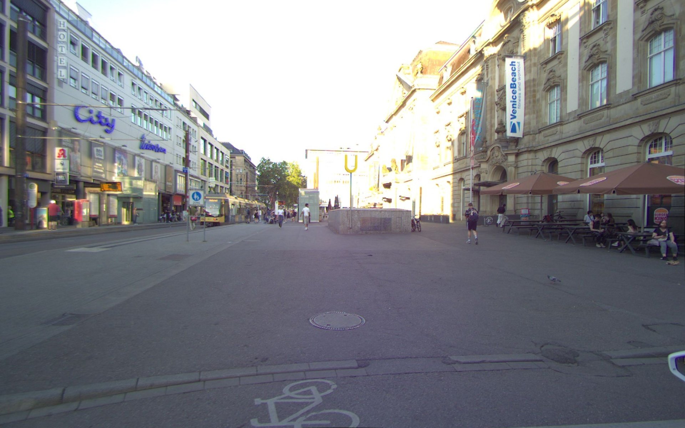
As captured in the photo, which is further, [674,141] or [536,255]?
[674,141]

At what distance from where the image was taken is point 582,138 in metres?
22.0

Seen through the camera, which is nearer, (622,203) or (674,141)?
(674,141)

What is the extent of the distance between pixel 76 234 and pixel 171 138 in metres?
42.8

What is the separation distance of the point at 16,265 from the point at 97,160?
36.0 meters

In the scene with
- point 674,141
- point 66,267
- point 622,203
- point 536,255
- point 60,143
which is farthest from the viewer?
point 60,143

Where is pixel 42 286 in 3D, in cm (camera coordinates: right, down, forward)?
(-538, 119, 625)

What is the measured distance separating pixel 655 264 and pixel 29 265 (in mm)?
16321

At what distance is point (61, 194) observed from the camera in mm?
38711

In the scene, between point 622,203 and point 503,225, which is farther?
point 503,225

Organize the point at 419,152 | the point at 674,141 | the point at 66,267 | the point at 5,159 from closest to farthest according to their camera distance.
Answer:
the point at 66,267, the point at 674,141, the point at 5,159, the point at 419,152

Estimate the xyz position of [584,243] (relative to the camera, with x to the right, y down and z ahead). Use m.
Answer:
(10.06, 1.08, 14.76)

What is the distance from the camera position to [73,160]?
1329 inches

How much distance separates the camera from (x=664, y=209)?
16734 millimetres

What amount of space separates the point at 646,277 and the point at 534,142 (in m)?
20.7

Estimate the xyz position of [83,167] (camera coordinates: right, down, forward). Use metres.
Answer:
(-26.45, -4.77, 35.56)

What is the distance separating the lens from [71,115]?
33922mm

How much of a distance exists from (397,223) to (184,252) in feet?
42.9

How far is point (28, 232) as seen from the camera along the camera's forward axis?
1789 cm

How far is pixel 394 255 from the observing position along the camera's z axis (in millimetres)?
10862

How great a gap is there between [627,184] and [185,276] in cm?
1452

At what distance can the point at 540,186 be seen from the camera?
18.3 m

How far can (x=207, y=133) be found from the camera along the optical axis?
79.6 m
